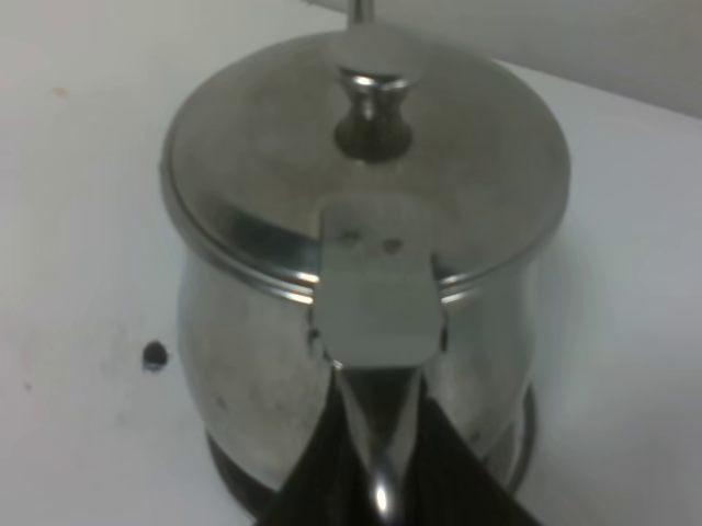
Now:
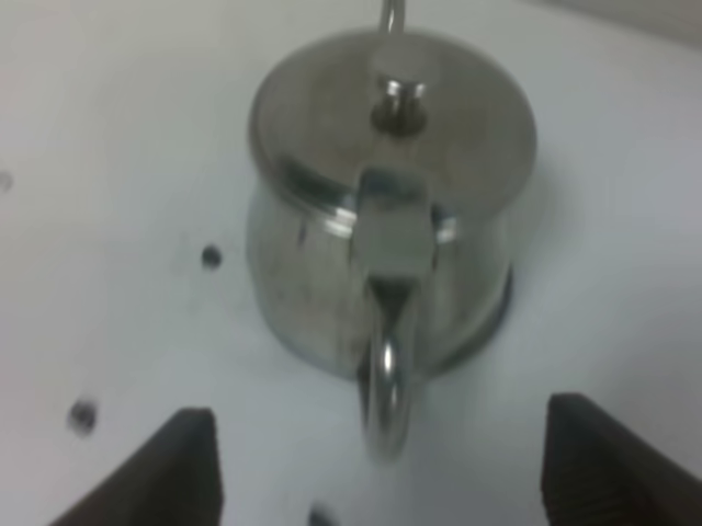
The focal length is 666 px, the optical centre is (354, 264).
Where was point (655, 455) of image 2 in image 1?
on the gripper
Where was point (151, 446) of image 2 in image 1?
on the gripper
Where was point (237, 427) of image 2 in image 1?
out of view
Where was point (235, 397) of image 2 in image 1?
out of view
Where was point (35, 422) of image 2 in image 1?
out of view
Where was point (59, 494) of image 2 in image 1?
out of view
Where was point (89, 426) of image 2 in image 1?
out of view
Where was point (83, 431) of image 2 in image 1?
out of view
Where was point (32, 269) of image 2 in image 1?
out of view
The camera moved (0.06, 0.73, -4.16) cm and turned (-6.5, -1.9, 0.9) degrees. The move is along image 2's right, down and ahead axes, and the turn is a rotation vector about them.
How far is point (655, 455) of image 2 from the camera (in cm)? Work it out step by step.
Same point in image 1: it moves with the camera, so can't triangulate
Depth ≈ 9.4 cm
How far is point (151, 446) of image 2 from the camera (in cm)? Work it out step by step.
Same point in image 1: it moves with the camera, so can't triangulate
Depth ≈ 10.0 cm
